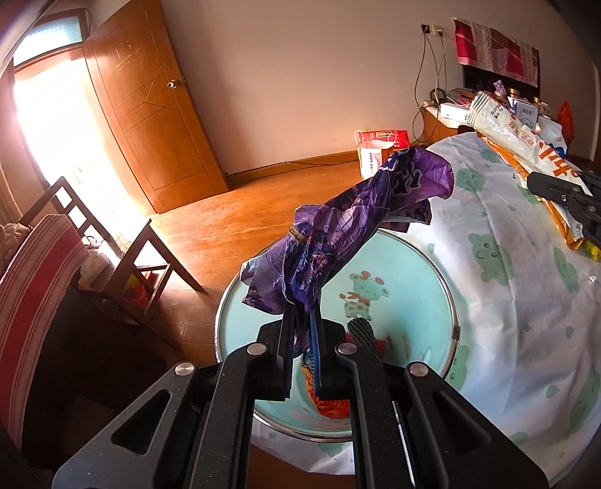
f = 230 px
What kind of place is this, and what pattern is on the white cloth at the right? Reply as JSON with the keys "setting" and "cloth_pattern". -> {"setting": "a room in a home", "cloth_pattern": "green cartoon shapes"}
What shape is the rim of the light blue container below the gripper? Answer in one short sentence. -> The rim is round.
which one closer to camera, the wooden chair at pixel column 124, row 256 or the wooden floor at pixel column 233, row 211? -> The wooden chair.
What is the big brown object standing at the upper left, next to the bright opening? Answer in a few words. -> An open wooden door
